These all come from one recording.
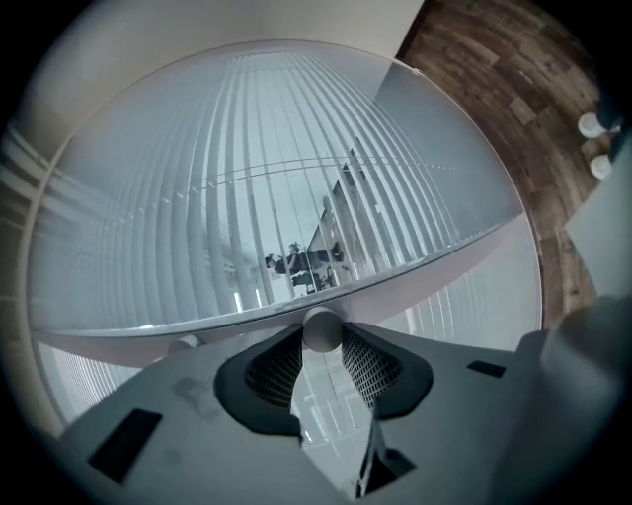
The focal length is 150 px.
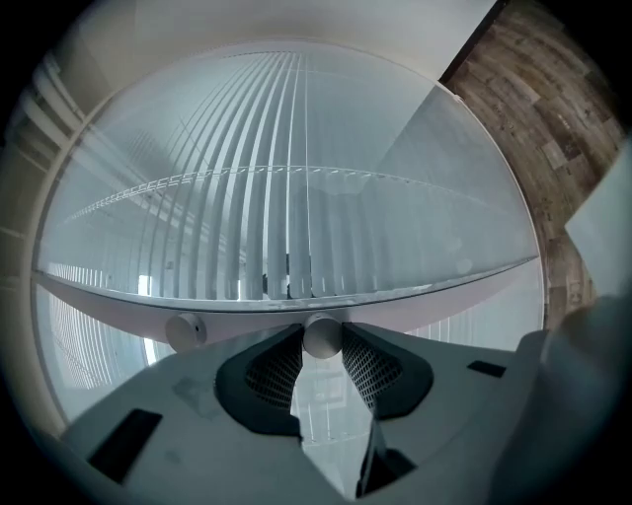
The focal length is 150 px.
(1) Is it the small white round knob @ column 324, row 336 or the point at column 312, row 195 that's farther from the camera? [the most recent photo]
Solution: point at column 312, row 195
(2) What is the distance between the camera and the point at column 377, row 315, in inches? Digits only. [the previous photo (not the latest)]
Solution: 4.6
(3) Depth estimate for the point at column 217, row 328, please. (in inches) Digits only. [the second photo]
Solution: 3.8
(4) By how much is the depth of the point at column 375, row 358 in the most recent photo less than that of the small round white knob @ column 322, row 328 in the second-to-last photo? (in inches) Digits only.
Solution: 1.4
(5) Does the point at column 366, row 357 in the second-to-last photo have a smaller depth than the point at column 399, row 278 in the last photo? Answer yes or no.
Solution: yes
